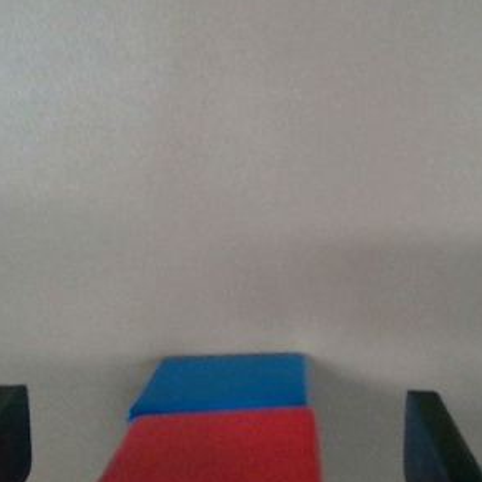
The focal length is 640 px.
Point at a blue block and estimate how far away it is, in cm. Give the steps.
Position in the image: (186, 385)
Edges: (145, 388), (305, 375)
Apparent span = sqrt((305 - 145)^2 + (388 - 375)^2) = 161 px
Real span: about 4.9 cm
Distance = focal length * real span / apparent span = 640 * 4.9 / 161 = 19.5 cm
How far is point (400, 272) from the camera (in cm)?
21.8
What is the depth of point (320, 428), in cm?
22.0
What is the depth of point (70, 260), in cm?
22.2
